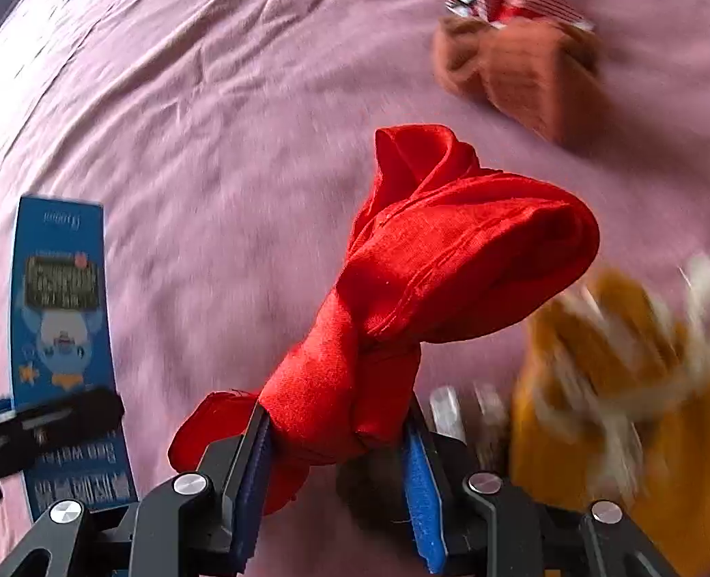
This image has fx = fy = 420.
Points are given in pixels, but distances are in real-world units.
Measured point to point, point (235, 186) and point (459, 446) are 7.1 inches apart.
Measured point to point, point (459, 416) and point (389, 427) are 2.0 inches apart.
Measured point to point, point (513, 328) and point (318, 296) are 3.4 inches apart.
The range from the camera to point (389, 427) is 3.8 inches.
The distance between the lens and point (203, 566) is 2.4 inches.
The estimated depth of point (235, 186) from the camera is 8.6 inches.
